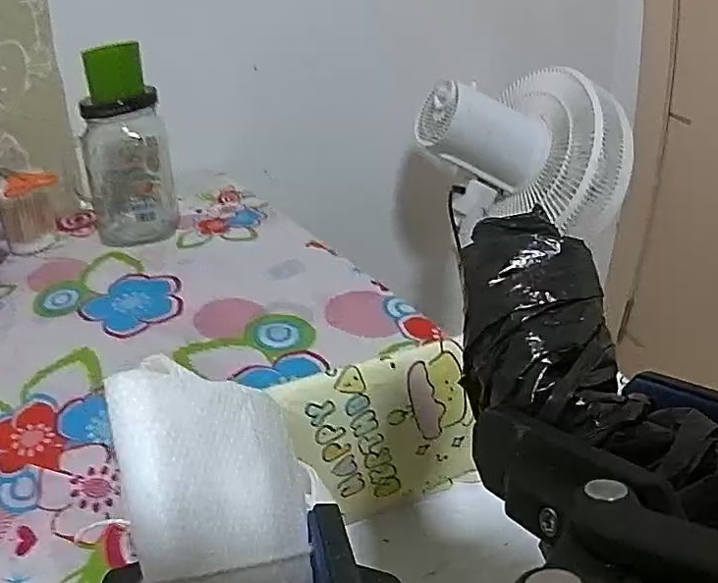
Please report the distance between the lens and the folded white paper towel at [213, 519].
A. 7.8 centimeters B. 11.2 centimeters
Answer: A
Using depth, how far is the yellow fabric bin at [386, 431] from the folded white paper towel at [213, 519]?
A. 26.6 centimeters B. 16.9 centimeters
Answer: B
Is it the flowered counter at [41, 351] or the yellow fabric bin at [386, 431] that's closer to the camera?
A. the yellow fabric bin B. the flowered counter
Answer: A
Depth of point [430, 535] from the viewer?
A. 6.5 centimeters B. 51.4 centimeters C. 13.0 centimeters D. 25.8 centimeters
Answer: D
